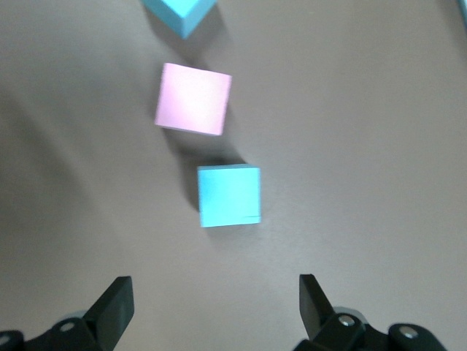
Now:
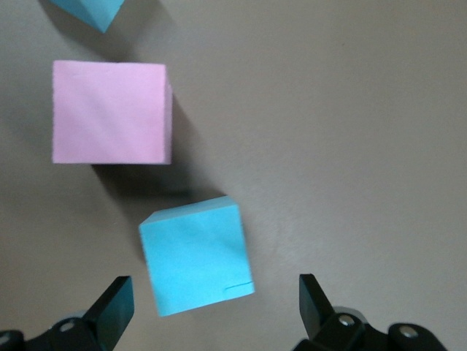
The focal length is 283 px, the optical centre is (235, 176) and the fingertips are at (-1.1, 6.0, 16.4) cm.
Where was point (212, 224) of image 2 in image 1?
[242, 178]
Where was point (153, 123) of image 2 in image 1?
[218, 110]
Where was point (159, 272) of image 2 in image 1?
[206, 200]
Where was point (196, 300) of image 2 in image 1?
[226, 220]
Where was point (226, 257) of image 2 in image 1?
[246, 199]
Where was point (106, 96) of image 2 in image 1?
[193, 89]
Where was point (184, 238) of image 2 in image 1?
[224, 182]
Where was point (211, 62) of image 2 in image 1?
[251, 71]
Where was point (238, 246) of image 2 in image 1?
[255, 193]
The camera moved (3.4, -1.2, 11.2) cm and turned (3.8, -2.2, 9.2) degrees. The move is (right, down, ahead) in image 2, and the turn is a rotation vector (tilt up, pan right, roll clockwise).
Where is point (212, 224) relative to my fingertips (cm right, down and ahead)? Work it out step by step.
In image 1: (242, 178)
Lens distortion: small
With the camera's turn undone = (242, 178) rotated by (-3.8, 2.2, -9.2) degrees = (255, 195)
Shift in x = 255 - 212 = 43 px
Pixels from centre = 255 - 235 = 20 px
Depth = (focal length × move right - pixels from centre × move ahead) / shift = (283 × 3.4 - 20 × 11.2) / 43 = (962.2 - 224) / 43 = 738.2 / 43 = 17.2 cm
Right of the camera = (x - centre x) × depth / focal length = (212 - 235) × 17.2 / 283 = -1.4 cm
Down from the camera = (y - centre y) × depth / focal length = (224 - 176) × 17.2 / 283 = 2.9 cm
Offset = (right, down, depth) - fingertips = (-1.4, 2.9, 17.2) - (-1.1, 6.0, 16.4) = (-0.3, -3.1, 0.8) cm
Would the fingertips close on that exact spot? no
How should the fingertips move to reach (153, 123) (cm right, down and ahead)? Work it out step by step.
In image 1: (218, 110)
Lens distortion: small
With the camera's turn undone = (218, 110) rotated by (-3.8, 2.2, -9.2) degrees = (220, 132)
Shift in x = 220 - 153 = 67 px
Pixels from centre = 220 - 235 = -15 px
Depth = (focal length × move right - pixels from centre × move ahead) / shift = (283 × 3.4 - (-15) × 11.2) / 67 = (962.2 - (-168)) / 67 = 1130.2 / 67 = 16.9 cm
Right of the camera = (x - centre x) × depth / focal length = (153 - 235) × 16.9 / 283 = -4.9 cm
Down from the camera = (y - centre y) × depth / focal length = (123 - 176) × 16.9 / 283 = -3.2 cm
Offset = (right, down, depth) - fingertips = (-4.9, -3.2, 16.9) - (-1.1, 6.0, 16.4) = (-3.8, -9.2, 0.5) cm
Would the fingertips close on that exact spot? no
